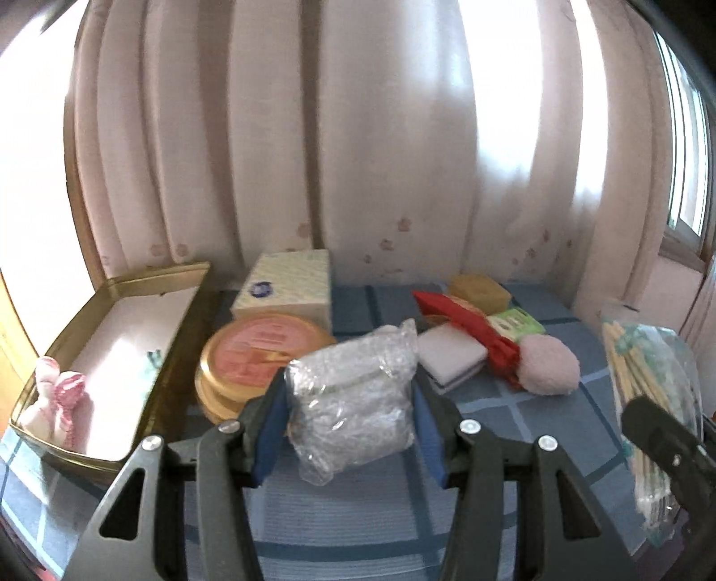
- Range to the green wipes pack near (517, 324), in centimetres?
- The green wipes pack near (517, 324) sits about 25.7 cm away.
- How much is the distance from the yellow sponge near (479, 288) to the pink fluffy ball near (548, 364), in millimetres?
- Roughly 124 mm in a straight line.
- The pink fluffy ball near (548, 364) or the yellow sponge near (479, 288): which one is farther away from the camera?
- That's the yellow sponge.
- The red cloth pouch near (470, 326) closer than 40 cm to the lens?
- yes
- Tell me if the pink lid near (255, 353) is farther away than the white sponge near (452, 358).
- no
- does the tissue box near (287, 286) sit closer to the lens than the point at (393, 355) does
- no
